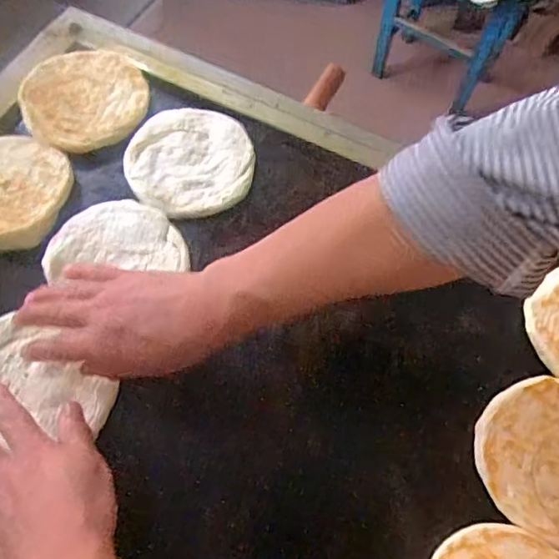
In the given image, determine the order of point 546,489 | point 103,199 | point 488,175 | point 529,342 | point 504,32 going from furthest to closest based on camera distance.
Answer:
point 504,32
point 103,199
point 529,342
point 546,489
point 488,175

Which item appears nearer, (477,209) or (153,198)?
(477,209)

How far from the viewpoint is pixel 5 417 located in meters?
0.393

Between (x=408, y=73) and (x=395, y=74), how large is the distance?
43 millimetres

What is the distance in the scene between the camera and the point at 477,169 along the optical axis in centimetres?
30.2

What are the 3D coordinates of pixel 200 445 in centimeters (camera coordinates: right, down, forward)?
(-7.3, 15.3, 50.3)

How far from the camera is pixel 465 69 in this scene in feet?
5.901

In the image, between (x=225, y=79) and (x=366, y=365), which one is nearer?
(x=366, y=365)

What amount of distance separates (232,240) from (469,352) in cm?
25.1

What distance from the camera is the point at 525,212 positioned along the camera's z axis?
0.300 meters

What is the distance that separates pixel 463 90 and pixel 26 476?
184.0cm

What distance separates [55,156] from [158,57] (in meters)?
0.178

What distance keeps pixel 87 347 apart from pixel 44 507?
0.363 ft

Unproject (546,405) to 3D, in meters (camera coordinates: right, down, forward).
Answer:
(0.220, 0.104, 0.448)

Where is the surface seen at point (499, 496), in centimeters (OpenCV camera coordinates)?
(17.1, 16.8, 42.3)

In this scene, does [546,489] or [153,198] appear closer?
[546,489]

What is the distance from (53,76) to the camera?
590 mm

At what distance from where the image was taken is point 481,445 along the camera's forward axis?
0.438 m

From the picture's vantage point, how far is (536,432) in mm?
440

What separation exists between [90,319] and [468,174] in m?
0.278

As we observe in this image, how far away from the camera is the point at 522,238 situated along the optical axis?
0.306 metres

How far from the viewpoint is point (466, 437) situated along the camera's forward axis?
19.95 inches

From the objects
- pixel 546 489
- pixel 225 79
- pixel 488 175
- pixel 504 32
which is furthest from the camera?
pixel 504 32
